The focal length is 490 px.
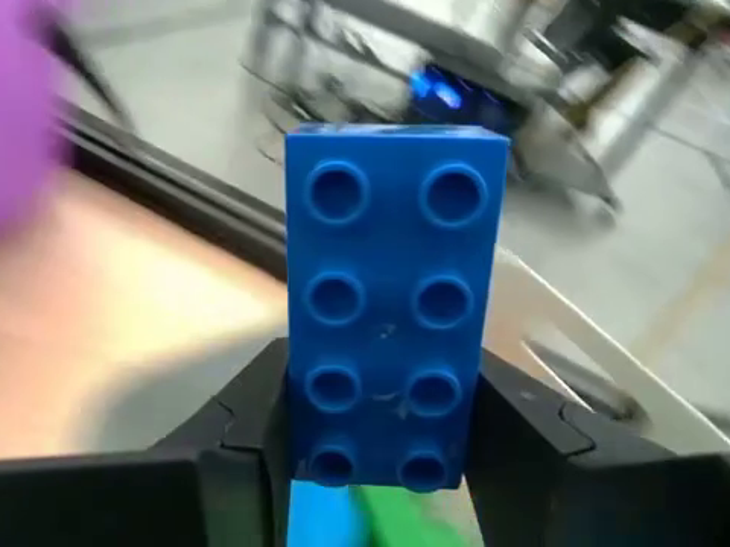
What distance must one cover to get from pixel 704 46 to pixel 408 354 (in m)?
2.725

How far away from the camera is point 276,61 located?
102.45 inches

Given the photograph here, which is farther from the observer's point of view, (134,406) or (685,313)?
(685,313)

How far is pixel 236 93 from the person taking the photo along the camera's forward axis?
2.206m

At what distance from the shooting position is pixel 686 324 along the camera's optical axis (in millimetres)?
2135

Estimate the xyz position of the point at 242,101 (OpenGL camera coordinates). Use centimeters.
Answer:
(-55.7, 77.9, -217.5)

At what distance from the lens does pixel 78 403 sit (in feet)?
0.620

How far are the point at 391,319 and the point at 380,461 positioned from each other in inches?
1.13

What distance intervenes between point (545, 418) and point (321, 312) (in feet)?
0.123

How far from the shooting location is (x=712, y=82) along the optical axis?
4.126 m

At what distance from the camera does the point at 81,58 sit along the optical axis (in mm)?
203

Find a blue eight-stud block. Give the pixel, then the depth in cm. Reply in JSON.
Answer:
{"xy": [393, 304], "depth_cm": 8.3}

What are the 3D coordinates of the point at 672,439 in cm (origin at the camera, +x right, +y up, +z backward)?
(11.7, -6.4, -19.5)

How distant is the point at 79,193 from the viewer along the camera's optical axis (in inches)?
10.76

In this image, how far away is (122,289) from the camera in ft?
0.776

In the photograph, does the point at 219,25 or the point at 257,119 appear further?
the point at 219,25

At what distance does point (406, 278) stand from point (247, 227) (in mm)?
211

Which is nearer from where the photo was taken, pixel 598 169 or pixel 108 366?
pixel 108 366
